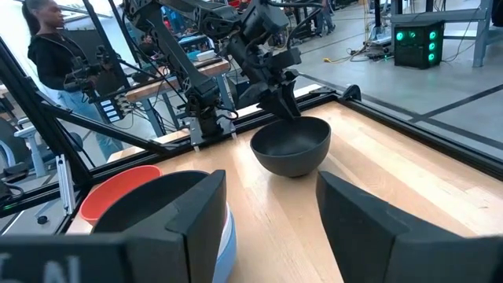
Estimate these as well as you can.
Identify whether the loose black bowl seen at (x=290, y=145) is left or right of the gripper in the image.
right

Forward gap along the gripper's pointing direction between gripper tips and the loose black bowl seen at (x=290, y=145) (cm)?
40.3

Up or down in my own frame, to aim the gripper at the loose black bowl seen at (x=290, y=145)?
down

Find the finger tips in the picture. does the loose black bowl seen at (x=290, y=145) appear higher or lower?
higher

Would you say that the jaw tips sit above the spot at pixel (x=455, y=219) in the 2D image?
yes

